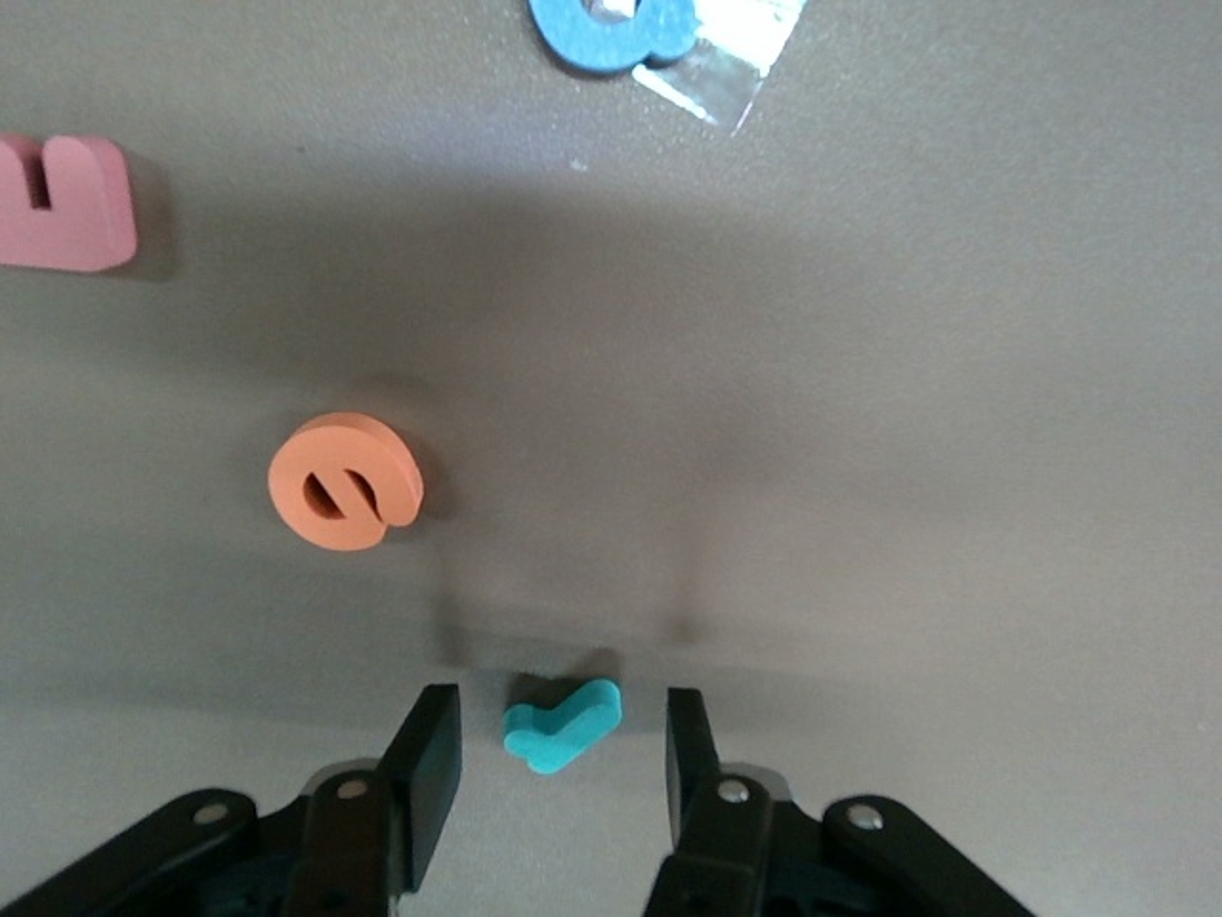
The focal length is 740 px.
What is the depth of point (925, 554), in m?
0.16
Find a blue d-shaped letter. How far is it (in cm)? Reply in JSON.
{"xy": [659, 33], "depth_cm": 11.0}
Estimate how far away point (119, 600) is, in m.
0.15
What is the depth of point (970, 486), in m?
0.15
